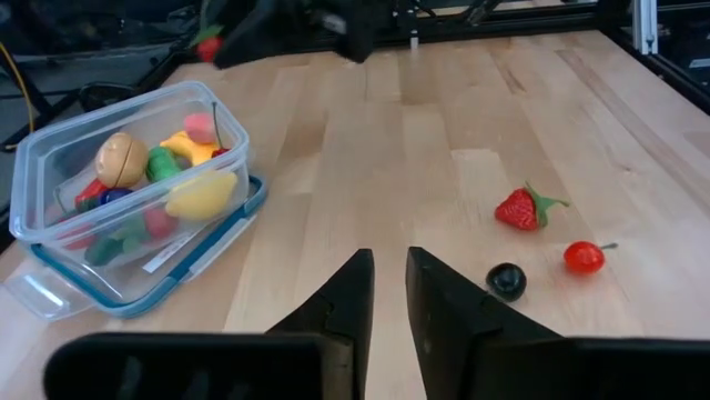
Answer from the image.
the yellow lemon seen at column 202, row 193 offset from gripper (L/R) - Left: 14 cm
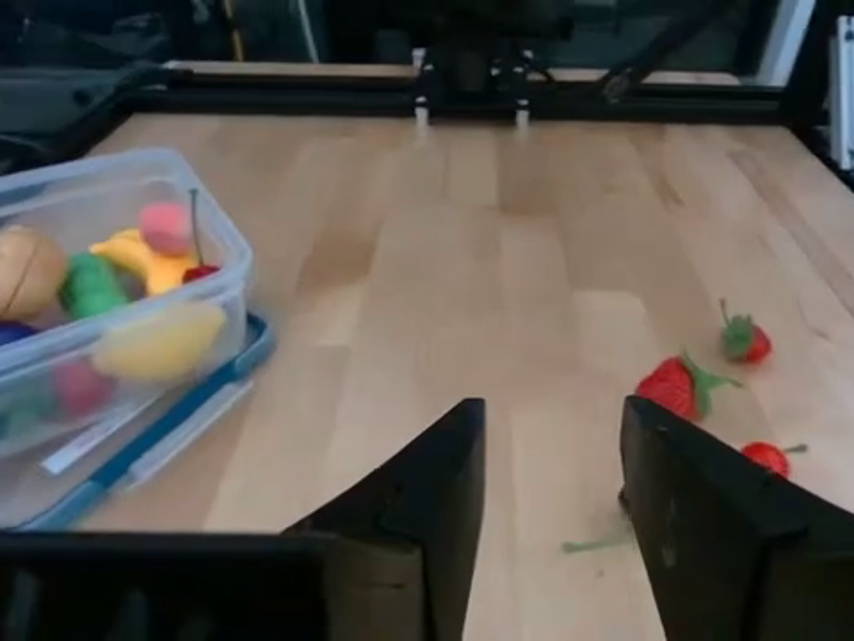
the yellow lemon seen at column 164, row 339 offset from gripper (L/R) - Left: 17 cm
